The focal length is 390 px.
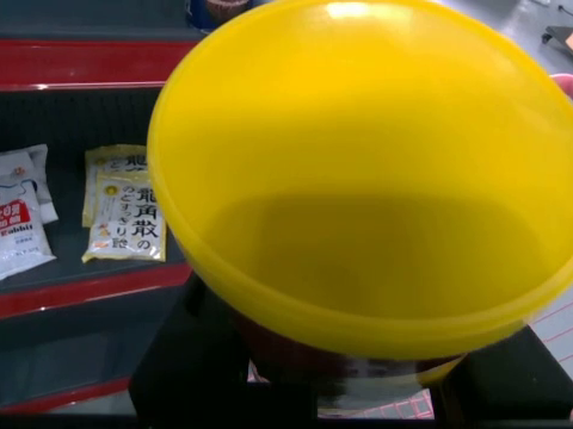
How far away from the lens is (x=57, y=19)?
34.3 cm

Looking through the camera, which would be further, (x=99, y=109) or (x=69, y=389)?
(x=69, y=389)

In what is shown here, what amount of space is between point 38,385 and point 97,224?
48.3 cm

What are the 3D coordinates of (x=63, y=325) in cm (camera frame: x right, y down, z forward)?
(-53.7, 27.0, 95.3)

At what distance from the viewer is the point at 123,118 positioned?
76.3 cm

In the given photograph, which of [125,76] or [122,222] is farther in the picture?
[122,222]

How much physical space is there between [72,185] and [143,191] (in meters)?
0.135

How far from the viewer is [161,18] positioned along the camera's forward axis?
0.375 m

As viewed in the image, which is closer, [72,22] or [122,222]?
[72,22]

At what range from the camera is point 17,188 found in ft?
2.171

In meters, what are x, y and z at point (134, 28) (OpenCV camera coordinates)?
(-0.137, -0.168, 0.355)

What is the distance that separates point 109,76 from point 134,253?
377 mm

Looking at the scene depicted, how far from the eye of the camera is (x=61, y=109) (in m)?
0.715

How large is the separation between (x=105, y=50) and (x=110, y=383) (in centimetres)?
82.5

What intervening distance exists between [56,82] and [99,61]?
0.132ft

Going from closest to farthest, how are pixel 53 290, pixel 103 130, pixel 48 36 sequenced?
pixel 48 36 → pixel 53 290 → pixel 103 130

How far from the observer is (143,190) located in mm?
728

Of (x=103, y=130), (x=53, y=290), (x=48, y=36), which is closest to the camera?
(x=48, y=36)

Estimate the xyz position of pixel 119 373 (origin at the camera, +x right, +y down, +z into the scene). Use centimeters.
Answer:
(-38.8, 37.2, 91.6)

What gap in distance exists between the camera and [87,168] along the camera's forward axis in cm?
74.9

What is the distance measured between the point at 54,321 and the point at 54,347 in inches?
2.49

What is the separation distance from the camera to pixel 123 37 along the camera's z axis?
344 millimetres

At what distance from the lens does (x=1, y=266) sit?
0.615 metres
